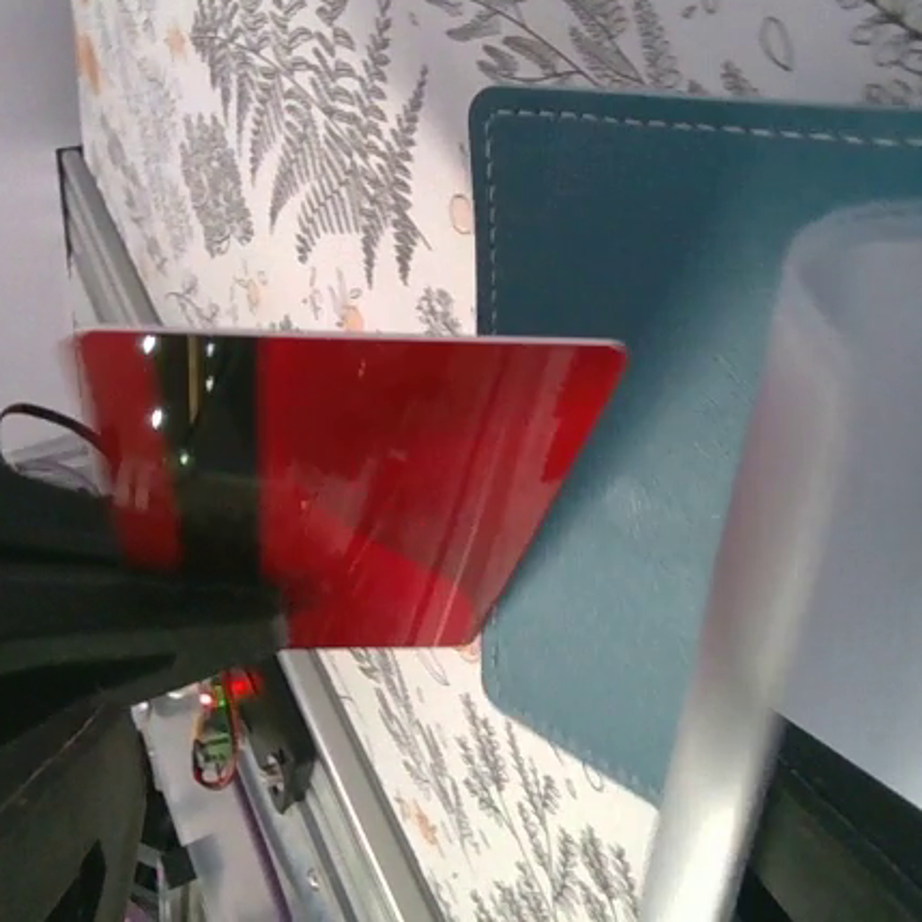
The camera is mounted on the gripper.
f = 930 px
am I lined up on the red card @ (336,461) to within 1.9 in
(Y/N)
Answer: Y.
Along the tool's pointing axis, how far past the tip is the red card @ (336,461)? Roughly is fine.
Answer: 0.02 m or so.
